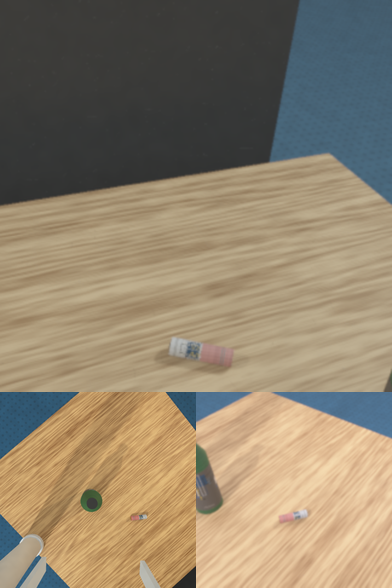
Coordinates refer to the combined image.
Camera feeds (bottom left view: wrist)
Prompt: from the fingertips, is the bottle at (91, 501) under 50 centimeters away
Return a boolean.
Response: true

